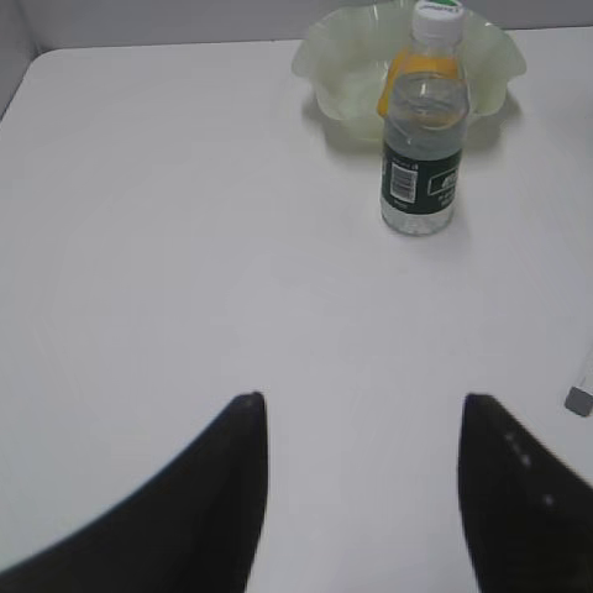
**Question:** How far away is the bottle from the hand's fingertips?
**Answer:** 320mm

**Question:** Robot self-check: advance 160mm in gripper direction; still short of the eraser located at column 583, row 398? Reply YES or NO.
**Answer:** YES

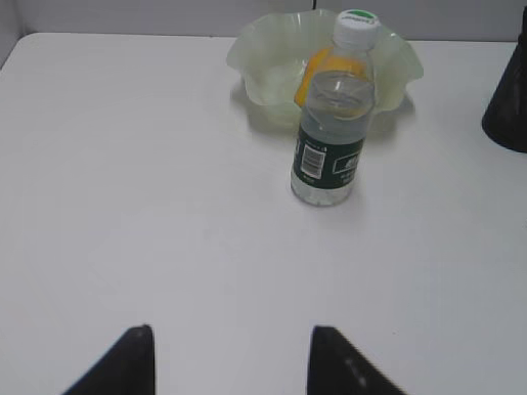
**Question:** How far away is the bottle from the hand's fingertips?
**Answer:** 324mm

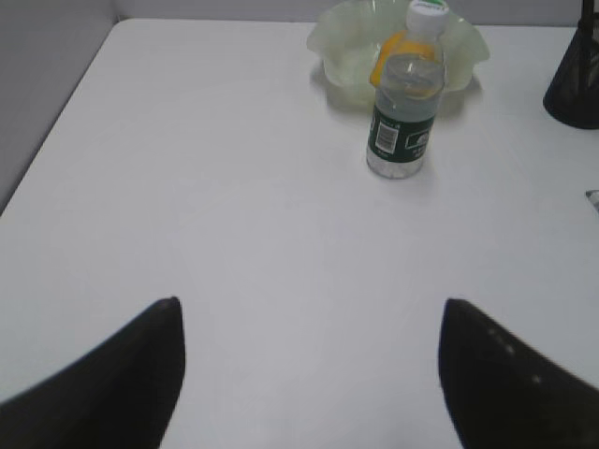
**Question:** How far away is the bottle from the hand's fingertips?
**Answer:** 322mm

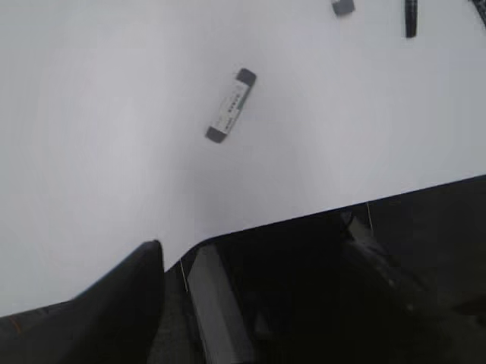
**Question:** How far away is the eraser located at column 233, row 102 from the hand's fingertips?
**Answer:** 211mm

